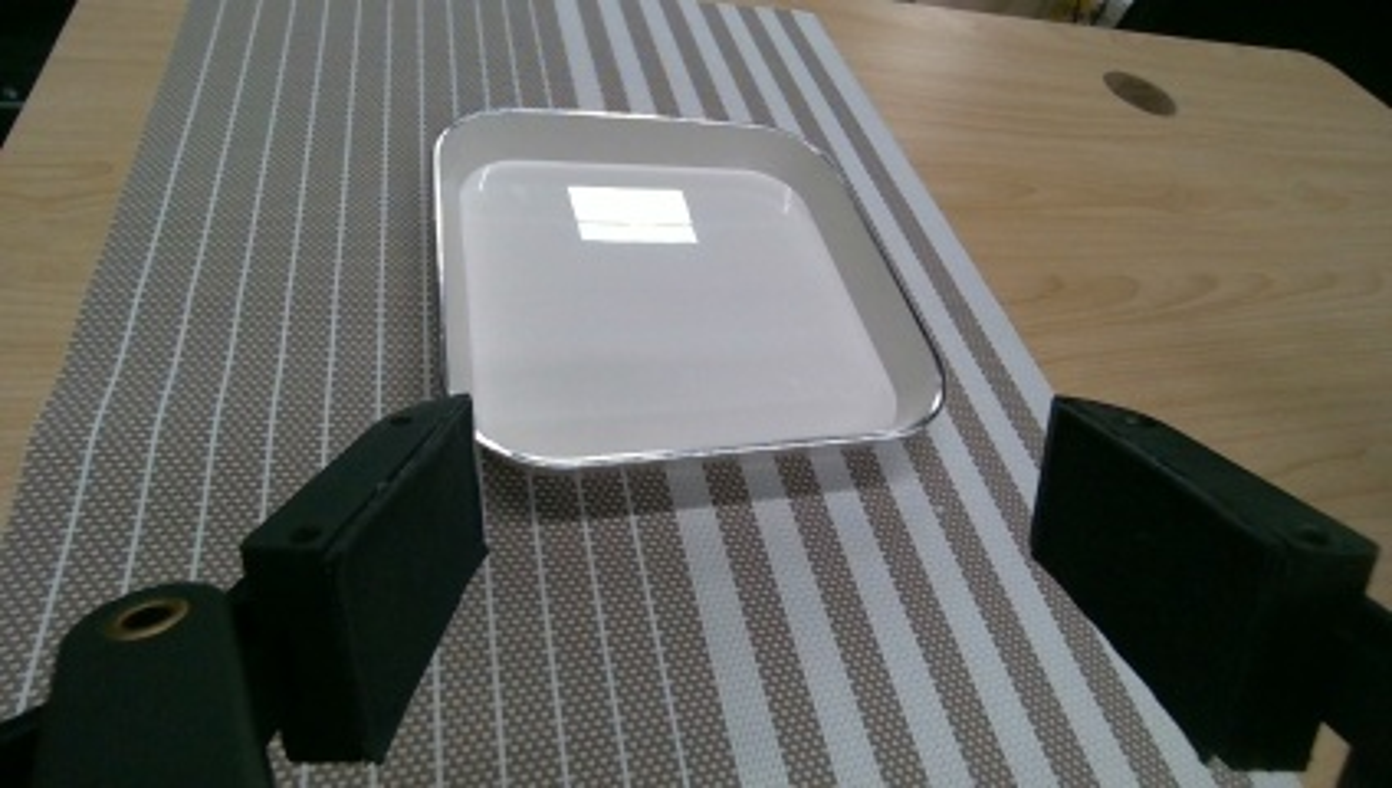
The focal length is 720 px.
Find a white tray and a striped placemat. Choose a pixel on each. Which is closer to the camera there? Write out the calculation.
White tray: at (677, 320), depth ≈ 23.6 cm
Striped placemat: at (769, 618), depth ≈ 18.2 cm
Depths: 18.2 < 23.6
Answer: striped placemat
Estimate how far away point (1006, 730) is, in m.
0.178
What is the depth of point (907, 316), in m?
0.245
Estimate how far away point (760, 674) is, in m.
0.173
